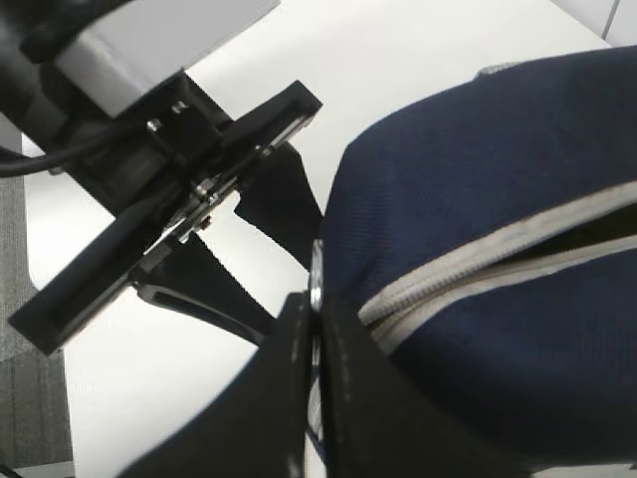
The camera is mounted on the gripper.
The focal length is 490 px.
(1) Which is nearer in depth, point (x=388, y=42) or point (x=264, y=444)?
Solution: point (x=264, y=444)
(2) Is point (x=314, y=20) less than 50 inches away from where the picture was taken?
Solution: yes
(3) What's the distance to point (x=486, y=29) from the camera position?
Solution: about 22.2 inches
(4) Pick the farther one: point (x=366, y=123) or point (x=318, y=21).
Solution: point (x=318, y=21)
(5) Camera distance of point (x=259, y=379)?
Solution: about 3.1 inches
